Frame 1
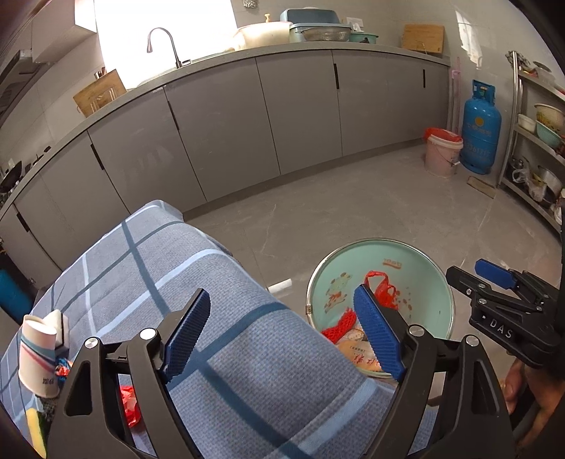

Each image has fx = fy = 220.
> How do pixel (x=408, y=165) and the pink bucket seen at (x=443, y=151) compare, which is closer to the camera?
pink bucket seen at (x=443, y=151)
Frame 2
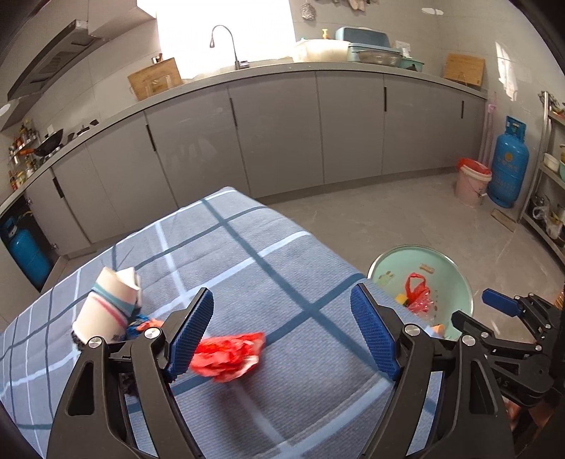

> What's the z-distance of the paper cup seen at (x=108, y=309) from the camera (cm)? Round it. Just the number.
16
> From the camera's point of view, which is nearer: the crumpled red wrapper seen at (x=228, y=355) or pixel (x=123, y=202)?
crumpled red wrapper seen at (x=228, y=355)
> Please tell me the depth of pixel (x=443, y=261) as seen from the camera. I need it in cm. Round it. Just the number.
35
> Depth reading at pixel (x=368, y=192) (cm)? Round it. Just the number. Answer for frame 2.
126
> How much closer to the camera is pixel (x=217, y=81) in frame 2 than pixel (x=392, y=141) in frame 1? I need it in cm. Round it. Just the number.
50
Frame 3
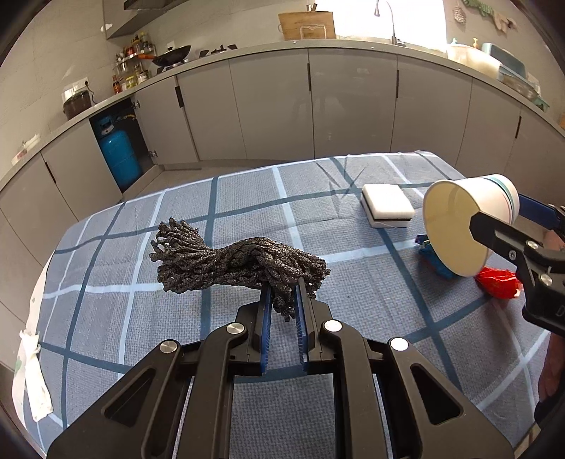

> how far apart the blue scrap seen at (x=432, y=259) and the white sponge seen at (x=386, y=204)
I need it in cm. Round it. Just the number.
8
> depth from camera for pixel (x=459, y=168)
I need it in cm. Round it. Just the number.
90
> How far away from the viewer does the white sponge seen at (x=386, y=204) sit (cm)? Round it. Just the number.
23
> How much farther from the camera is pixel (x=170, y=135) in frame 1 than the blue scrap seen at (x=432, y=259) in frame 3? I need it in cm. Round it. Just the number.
64
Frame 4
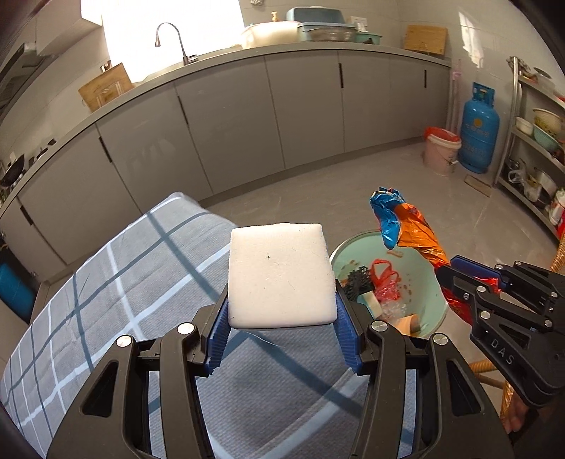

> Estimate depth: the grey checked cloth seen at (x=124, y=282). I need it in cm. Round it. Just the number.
25
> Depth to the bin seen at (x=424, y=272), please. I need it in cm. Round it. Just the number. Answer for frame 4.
35
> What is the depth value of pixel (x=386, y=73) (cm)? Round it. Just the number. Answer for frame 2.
85
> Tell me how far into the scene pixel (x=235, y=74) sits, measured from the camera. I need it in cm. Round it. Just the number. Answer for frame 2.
78
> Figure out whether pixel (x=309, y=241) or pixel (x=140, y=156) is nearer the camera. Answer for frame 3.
pixel (x=309, y=241)
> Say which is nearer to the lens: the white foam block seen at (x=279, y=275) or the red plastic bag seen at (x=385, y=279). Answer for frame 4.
white foam block
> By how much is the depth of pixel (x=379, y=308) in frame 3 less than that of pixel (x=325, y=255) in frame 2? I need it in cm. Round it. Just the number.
9
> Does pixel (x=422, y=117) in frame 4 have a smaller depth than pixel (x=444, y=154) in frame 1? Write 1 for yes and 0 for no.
0
